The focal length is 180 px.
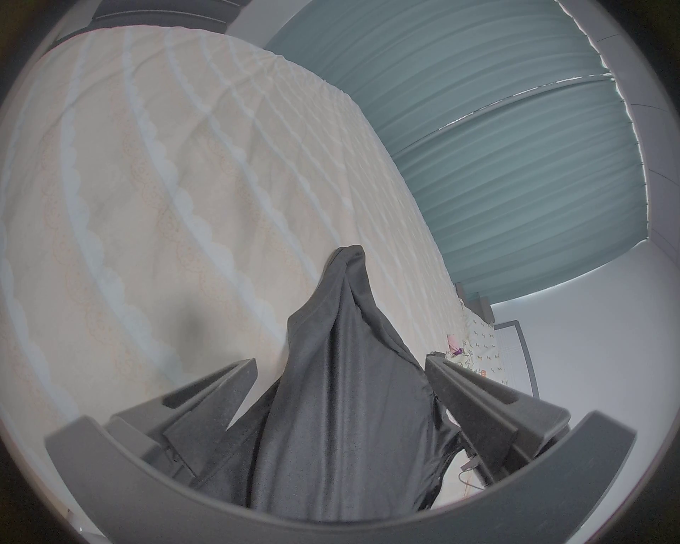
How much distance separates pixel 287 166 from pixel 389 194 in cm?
43.5

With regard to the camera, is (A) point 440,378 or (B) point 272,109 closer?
(A) point 440,378

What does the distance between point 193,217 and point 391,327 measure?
0.918 feet

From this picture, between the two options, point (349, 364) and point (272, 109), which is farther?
point (272, 109)

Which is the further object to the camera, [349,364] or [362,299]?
[362,299]

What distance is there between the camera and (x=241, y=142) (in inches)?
6.56

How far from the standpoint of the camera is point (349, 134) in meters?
0.488

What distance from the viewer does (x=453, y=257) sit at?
1.467m

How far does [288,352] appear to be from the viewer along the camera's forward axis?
0.148m

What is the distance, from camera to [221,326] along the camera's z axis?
0.114 metres

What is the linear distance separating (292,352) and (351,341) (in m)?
0.082

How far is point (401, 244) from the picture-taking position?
48.4 centimetres

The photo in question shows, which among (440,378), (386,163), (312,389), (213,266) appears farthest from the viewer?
(386,163)

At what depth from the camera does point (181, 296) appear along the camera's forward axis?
99 millimetres

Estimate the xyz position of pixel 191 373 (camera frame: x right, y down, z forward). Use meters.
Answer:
(-0.094, 0.065, 0.089)

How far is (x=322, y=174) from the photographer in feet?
0.912

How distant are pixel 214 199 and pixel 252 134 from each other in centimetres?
12.2

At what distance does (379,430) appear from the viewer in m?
0.193

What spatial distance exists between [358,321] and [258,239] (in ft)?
0.485

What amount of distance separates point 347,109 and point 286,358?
915 millimetres

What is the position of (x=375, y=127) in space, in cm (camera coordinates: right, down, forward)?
(27.4, -107.9, 114.5)

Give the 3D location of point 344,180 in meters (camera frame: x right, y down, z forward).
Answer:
(0.010, -0.172, 0.327)

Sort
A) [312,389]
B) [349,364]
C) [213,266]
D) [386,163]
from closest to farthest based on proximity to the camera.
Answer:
1. [213,266]
2. [312,389]
3. [349,364]
4. [386,163]
